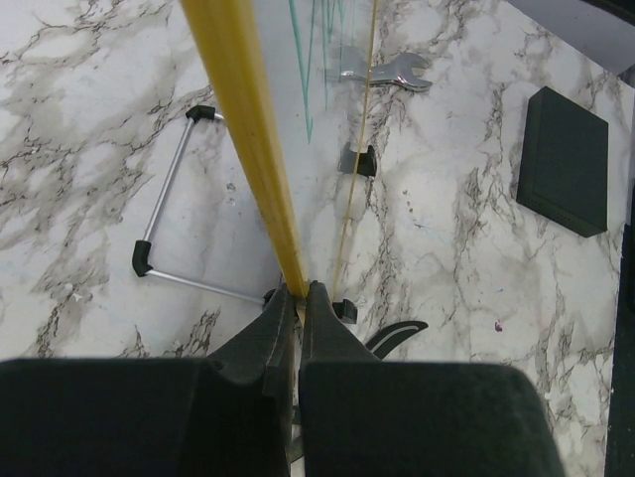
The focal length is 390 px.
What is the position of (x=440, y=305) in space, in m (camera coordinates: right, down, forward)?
(0.108, 0.057, 0.353)

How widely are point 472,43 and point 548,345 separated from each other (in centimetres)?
37.0

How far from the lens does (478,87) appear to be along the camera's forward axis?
0.463m

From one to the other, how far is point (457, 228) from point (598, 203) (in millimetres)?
179

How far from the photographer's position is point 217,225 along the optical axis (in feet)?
1.028

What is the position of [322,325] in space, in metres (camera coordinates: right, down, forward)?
(0.001, 0.021, 0.100)

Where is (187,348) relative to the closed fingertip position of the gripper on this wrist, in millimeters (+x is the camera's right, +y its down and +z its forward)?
(-89, 56, 129)

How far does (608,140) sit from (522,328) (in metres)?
0.319

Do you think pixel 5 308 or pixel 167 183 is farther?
pixel 167 183

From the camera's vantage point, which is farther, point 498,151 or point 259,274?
point 498,151

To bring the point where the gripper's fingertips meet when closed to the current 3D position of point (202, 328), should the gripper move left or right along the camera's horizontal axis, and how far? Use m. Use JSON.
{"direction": "left", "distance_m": 0.080}

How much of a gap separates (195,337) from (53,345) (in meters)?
0.091

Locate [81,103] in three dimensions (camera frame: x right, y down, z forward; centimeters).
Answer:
(-19.2, -11.2, 31.0)

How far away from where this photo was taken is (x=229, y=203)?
32.2 centimetres

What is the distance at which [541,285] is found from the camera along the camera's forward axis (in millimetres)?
397

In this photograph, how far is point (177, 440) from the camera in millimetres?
34

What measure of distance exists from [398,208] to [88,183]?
0.263 m

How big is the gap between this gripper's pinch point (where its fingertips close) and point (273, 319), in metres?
0.045

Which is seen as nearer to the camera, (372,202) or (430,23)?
(372,202)

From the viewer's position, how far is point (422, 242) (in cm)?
36.8

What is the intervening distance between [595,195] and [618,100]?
22.2 cm

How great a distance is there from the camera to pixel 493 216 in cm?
40.6

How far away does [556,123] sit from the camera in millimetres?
448

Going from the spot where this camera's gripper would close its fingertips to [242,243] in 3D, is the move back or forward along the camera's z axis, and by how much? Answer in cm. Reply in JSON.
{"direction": "forward", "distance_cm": 16.6}

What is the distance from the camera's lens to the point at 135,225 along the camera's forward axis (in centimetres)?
29.4

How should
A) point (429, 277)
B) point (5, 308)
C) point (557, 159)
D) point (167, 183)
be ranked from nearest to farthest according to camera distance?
point (5, 308), point (167, 183), point (429, 277), point (557, 159)

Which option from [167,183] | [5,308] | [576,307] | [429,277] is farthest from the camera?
[576,307]
